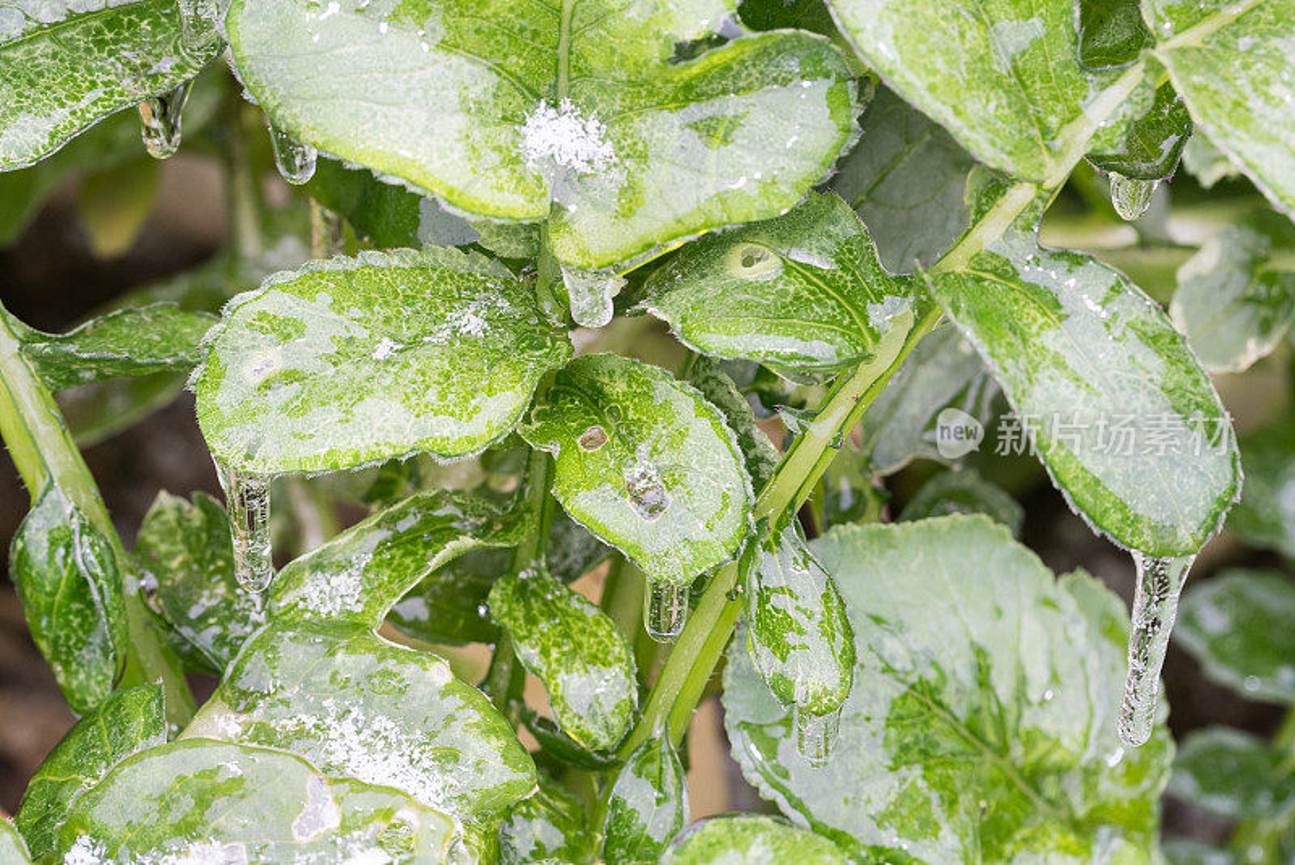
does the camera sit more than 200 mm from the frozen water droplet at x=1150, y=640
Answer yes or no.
yes

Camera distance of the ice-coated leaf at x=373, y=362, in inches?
Around 9.8 in.

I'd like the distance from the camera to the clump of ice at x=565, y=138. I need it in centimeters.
It's roughly 24.6 cm from the lens.

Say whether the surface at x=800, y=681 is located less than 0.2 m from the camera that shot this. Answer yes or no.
no

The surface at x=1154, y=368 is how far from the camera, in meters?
Its depth is about 0.244 m.

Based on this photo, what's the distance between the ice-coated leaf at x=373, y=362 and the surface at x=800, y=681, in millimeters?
It comes to 73 mm.

